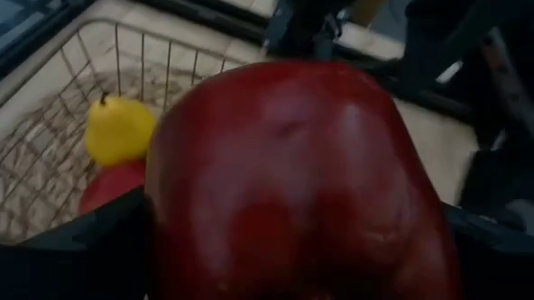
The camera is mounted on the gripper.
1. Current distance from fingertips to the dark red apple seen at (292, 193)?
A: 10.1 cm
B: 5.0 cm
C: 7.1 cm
B
